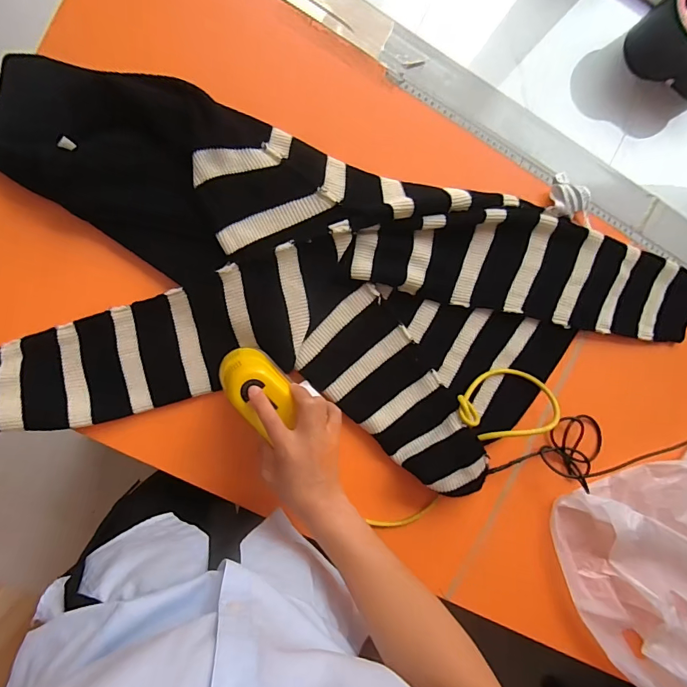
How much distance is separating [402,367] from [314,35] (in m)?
0.435

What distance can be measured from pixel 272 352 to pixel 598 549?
578 millimetres

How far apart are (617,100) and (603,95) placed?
55 mm

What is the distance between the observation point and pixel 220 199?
0.485 meters

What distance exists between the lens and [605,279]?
1.962ft

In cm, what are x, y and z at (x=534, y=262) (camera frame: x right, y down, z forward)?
(25.5, -10.8, 57.9)

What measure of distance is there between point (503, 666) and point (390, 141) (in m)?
1.833

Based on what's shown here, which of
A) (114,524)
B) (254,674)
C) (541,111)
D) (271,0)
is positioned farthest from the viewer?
(541,111)

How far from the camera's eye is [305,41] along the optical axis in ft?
1.752

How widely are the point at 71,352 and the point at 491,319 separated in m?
0.548

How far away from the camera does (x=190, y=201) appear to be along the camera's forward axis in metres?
0.475

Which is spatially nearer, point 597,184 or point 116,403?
point 116,403

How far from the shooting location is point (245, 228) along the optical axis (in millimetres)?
497

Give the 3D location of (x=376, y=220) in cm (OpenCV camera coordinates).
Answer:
(3.9, -15.2, 52.2)

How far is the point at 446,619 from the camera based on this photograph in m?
0.383

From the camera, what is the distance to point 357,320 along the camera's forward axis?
1.763 ft

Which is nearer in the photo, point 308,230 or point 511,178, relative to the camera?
point 308,230

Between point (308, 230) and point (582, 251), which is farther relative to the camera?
point (582, 251)

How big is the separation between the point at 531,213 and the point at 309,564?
51.4 cm

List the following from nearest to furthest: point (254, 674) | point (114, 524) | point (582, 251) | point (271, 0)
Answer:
point (254, 674)
point (114, 524)
point (271, 0)
point (582, 251)

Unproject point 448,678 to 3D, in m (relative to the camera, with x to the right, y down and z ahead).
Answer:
(0.091, 0.295, 0.352)

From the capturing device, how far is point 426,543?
0.595 m

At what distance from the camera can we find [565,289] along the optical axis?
1.935ft
